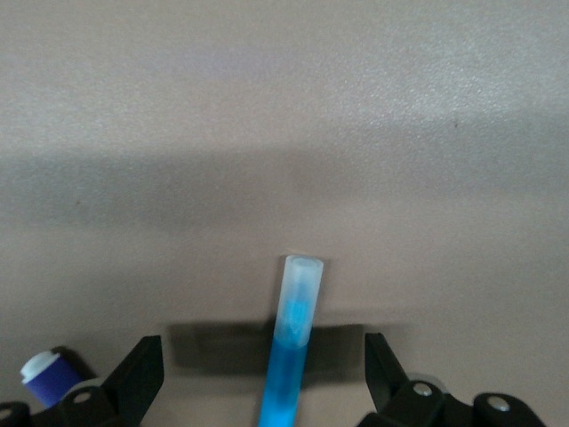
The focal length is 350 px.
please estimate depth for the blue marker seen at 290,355 14.0cm
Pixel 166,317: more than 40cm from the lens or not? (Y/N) N
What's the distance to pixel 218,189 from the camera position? 13.8cm
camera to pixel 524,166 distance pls 13.4cm
